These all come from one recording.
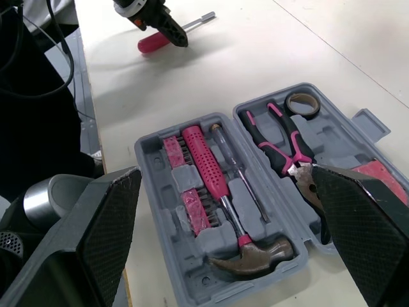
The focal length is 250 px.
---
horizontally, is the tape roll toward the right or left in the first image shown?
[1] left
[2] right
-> [2]
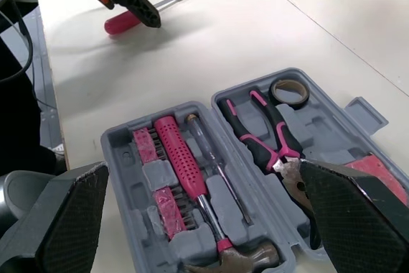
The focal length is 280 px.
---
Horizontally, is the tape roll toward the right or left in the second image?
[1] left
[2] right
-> [2]
